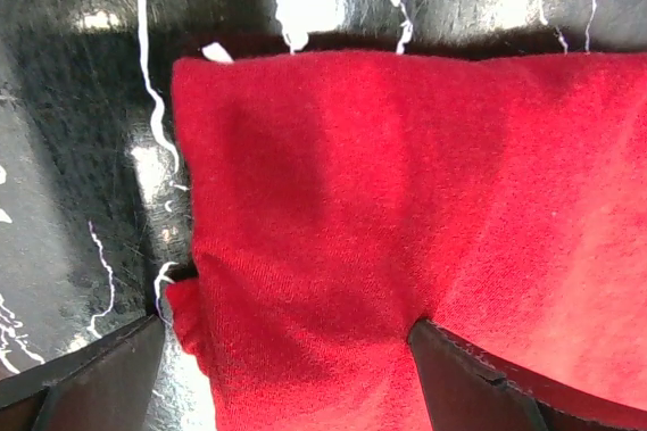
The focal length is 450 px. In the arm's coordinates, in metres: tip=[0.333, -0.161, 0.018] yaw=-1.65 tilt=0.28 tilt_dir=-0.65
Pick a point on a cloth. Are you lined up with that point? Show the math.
Cloth: at (376, 191)
Going straight down, the gripper lands at: (286, 332)
Offset right in the picture ~ 0.022 m
Offset up in the picture ~ 0.054 m
Picture right, in the arm's axes = (cos(yaw), sin(yaw)) = (cos(-1.65), sin(-1.65)) = (-0.079, -0.997)
Picture up, in the arm's axes = (-sin(yaw), cos(yaw)) = (0.997, -0.079)
Move = offset right * picture right + offset up * picture up = 0.022 * (-0.079, -0.997) + 0.054 * (0.997, -0.079) = (0.052, -0.026) m
Target = tip + move = (0.333, -0.161) + (0.052, -0.026) = (0.385, -0.187) m
Length of the move = sqrt(0.052**2 + (-0.026)**2) = 0.058 m
Lined up (within 0.02 m)? 0.058 >= 0.02, so no
